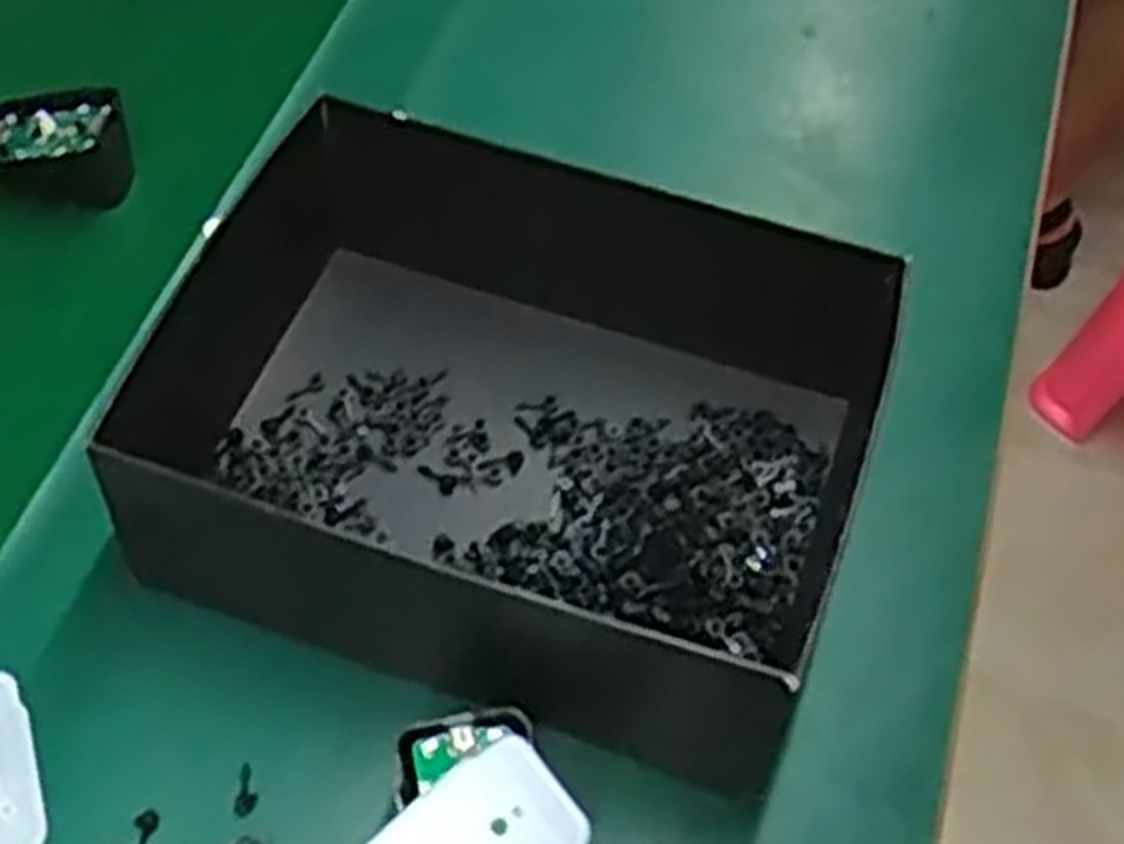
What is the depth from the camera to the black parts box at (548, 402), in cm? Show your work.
Edge pixels: (141, 346), (842, 546)
True size across the view ≈ 26.7 cm
Apparent size = √((842 − 141)² + (546 − 346)²) = 729 px
Focal length ≈ 1380 px
Distance from the camera = focal length × true size ÷ apparent size = 1380 × 26.7 ÷ 729 = 50.5 cm
